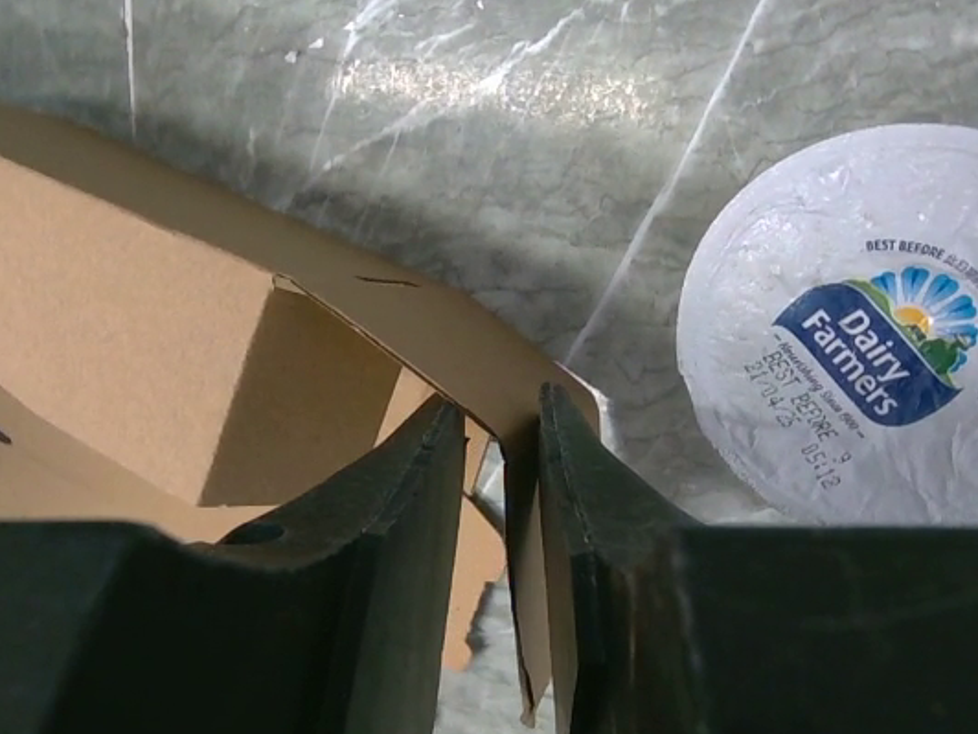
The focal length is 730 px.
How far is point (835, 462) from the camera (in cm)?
13.0
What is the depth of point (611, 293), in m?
0.21
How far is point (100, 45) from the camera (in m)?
0.26
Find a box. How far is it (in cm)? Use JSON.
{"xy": [162, 335], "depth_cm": 14.4}
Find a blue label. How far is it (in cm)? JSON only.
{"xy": [885, 354], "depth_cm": 12.5}
